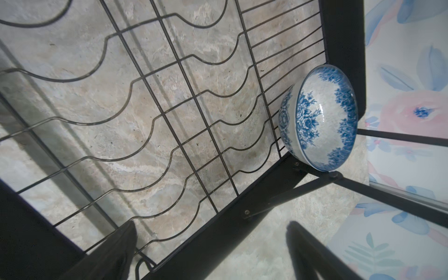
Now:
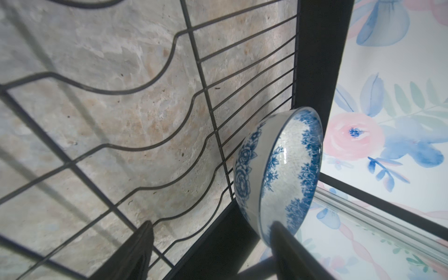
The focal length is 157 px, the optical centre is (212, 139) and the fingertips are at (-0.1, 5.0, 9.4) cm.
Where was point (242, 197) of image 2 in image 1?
[284, 127]
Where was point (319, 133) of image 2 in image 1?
[349, 89]
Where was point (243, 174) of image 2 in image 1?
[284, 111]
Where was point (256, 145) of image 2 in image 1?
[291, 90]
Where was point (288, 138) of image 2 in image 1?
[323, 100]
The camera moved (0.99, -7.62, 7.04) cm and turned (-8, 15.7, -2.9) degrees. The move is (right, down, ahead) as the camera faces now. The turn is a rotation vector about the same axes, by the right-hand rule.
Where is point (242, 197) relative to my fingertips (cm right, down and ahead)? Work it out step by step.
Match in image 1: (284, 127)
Lens distortion: small
Without the rotation = (284, 127) rotated by (8, -15.7, 2.9) degrees = (238, 109)
Parallax in y = 109 − 197 = -88 px
Pixels from centre = 109 − 139 = -30 px
Depth = (focal length × move down − pixels from centre × move ahead) ÷ parallax = (157 × (-7.62) − (-30) × 7.04) ÷ (-88) = (-1196.34 − (-211.2)) ÷ (-88) = -985.14 ÷ (-88) = 11.2 cm
Right of the camera ≈ 2.2 cm
Down from the camera ≈ 3.8 cm
From the fingertips = (right, down, depth) − fingertips = (2.2, 3.8, 11.2) − (-0.1, 5.0, 9.4) = (2.3, -1.2, 1.8) cm
Between the fingers? no
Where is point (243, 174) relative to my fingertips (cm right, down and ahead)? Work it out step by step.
Match in image 1: (284, 111)
Lens distortion: small
Without the rotation = (284, 111) rotated by (8, -15.7, 2.9) degrees = (240, 93)
Parallax in y = 93 − 174 = -81 px
Pixels from centre = 93 − 139 = -46 px
Depth = (focal length × move down − pixels from centre × move ahead) ÷ parallax = (157 × (-7.62) − (-46) × 7.04) ÷ (-81) = (-1196.34 − (-323.84)) ÷ (-81) = -872.5 ÷ (-81) = 10.8 cm
Right of the camera = (x − centre x) × depth ÷ focal length = (243 − 212) × 10.8 ÷ 157 = 2.1 cm
Down from the camera = (y − centre y) × depth ÷ focal length = (174 − 139) × 10.8 ÷ 157 = 2.4 cm
From the fingertips = (right, down, depth) − fingertips = (2.1, 2.4, 10.8) − (-0.1, 5.0, 9.4) = (2.2, -2.6, 1.4) cm
Between the fingers? no
